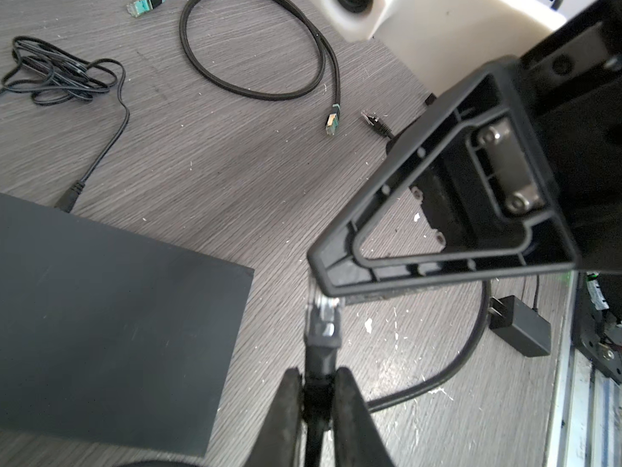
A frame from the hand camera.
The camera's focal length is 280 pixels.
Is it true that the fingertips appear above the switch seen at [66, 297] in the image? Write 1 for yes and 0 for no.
0

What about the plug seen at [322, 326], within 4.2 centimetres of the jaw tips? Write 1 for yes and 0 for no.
1

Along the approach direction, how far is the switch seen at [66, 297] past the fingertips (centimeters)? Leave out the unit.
6.4

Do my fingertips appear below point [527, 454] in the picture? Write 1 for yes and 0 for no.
0

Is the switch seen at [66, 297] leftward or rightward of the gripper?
left

